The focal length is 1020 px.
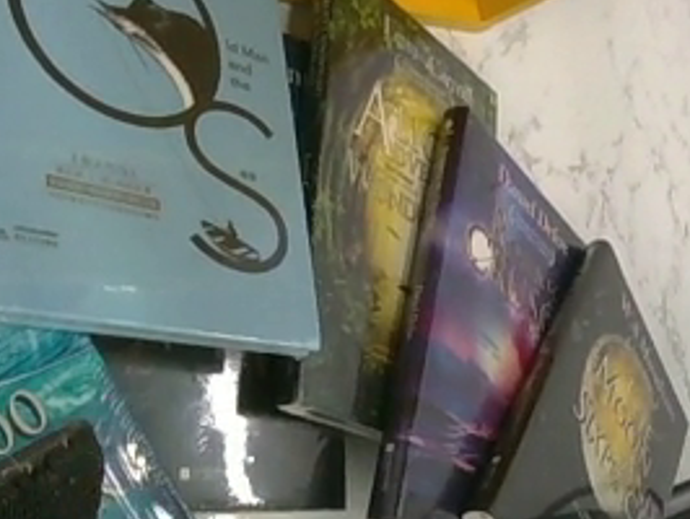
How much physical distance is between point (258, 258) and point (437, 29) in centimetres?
24.8

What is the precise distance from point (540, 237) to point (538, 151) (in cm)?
9.0

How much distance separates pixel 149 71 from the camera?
39.5cm

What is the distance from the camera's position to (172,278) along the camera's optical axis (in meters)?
0.365

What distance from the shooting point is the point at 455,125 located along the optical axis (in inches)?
20.27

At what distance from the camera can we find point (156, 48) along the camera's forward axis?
40.3 centimetres

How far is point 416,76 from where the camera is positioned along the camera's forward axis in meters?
0.518

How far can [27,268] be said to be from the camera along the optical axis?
12.98 inches

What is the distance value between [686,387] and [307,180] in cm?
37.0

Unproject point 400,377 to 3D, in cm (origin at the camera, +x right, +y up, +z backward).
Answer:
(2.5, -5.3, -45.2)

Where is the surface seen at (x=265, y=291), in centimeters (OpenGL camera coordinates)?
(-3.0, -1.3, -39.2)

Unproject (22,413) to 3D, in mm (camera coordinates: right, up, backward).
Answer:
(-104, -50, -334)

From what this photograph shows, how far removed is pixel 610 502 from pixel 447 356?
148 mm

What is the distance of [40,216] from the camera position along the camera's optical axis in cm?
34.0

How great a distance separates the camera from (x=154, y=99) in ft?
1.284

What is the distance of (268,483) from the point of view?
0.419m
